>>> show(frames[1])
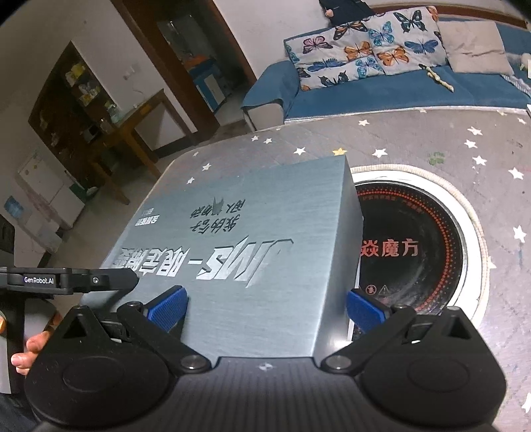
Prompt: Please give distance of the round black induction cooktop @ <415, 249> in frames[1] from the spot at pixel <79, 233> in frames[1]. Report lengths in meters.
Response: 3.87

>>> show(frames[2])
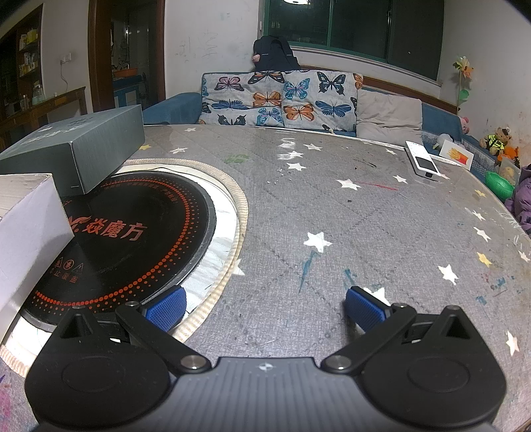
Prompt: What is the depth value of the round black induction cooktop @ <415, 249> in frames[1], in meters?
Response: 0.25

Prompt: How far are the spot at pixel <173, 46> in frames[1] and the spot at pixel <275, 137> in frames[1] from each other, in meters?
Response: 3.59

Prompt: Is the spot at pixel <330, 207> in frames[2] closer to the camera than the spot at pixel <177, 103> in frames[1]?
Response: Yes.

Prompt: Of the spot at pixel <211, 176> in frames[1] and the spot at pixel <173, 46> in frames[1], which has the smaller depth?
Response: spot at pixel <211, 176> in frames[1]

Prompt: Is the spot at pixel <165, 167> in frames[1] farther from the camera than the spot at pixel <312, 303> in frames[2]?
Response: Yes.

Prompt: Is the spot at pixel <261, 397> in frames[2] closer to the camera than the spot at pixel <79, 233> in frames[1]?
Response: Yes.

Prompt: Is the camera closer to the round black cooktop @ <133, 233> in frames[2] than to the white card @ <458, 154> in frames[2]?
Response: Yes.

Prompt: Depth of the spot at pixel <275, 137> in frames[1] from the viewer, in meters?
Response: 0.54

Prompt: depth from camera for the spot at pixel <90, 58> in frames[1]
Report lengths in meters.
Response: 1.76

